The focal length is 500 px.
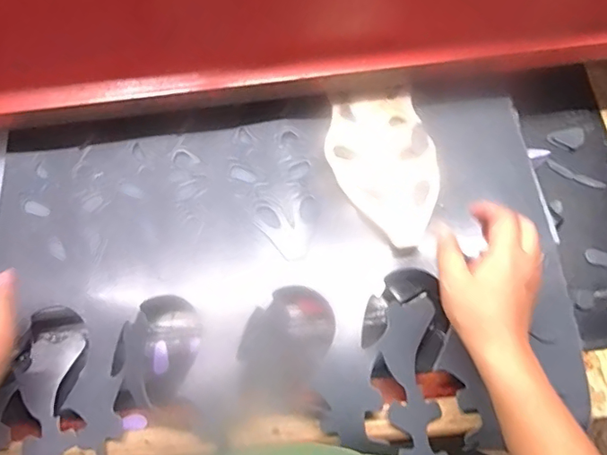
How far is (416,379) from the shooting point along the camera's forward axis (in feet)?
1.605

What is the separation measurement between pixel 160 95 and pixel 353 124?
0.682 ft

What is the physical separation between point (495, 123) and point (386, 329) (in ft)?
0.878

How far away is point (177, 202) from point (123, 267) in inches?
3.55

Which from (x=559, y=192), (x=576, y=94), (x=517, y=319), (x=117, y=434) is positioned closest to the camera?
(x=517, y=319)

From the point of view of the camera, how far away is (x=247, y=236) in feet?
1.737

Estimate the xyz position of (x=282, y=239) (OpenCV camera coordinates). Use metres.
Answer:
(-0.023, 0.013, 0.528)

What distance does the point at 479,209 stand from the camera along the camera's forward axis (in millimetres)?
442

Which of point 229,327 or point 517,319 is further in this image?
point 229,327

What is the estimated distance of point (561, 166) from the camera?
0.598 meters

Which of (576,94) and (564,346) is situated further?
(576,94)

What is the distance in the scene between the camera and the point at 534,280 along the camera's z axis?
407 mm

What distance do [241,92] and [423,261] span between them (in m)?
0.257

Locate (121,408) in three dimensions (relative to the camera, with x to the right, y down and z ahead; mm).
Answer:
(-183, 182, 495)

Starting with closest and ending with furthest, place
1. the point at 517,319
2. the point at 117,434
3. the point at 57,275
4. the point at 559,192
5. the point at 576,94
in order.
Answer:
the point at 517,319, the point at 117,434, the point at 57,275, the point at 559,192, the point at 576,94

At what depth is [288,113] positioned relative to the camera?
1.882 ft

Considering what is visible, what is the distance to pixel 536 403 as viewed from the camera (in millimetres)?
377

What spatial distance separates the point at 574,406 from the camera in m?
0.478

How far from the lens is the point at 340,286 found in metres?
0.505

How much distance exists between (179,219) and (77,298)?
13.2cm

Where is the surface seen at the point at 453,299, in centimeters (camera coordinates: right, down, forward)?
(12.1, 5.9, 41.4)

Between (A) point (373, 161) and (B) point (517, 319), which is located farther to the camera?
(A) point (373, 161)

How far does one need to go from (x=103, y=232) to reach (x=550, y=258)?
1.521 ft
